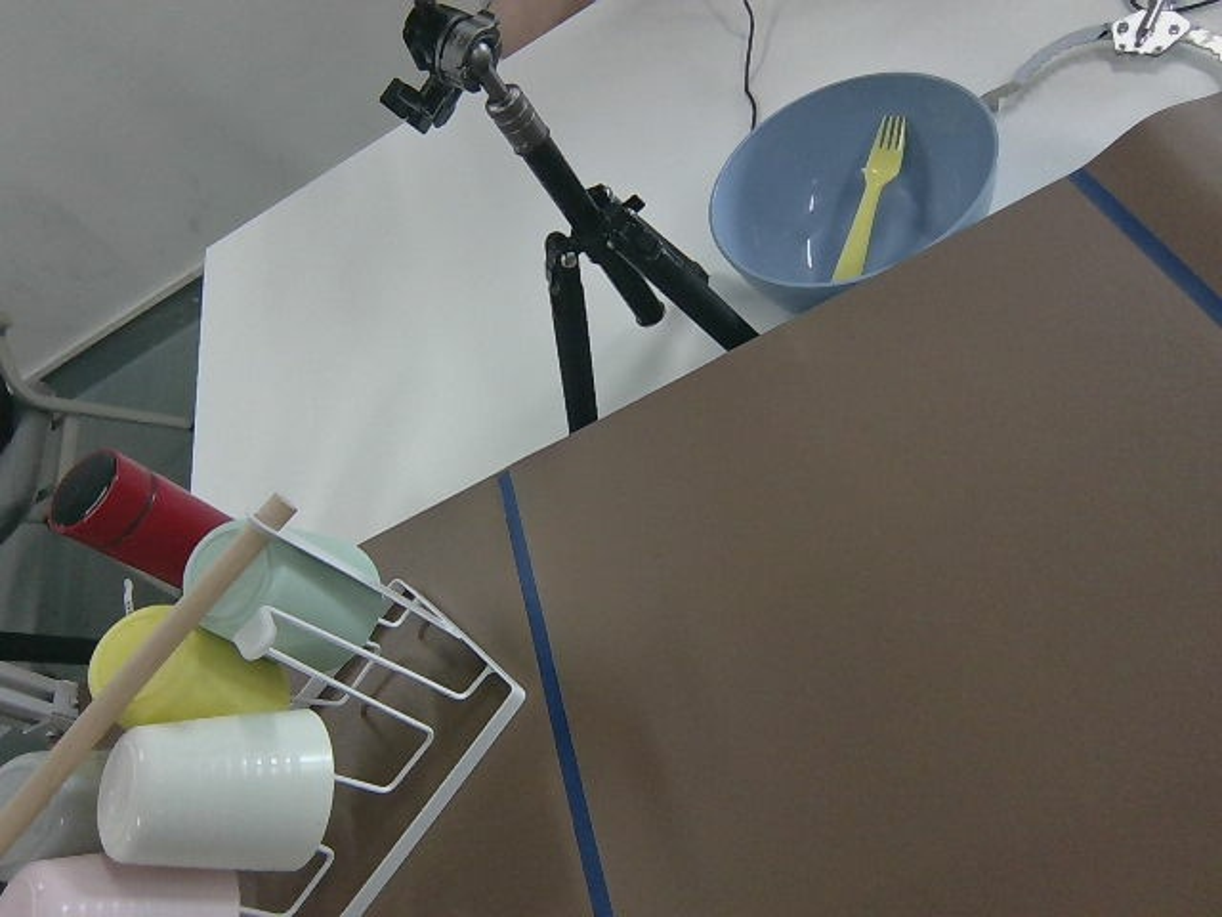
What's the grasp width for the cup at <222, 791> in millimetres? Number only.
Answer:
66
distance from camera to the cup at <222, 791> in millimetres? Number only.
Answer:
395
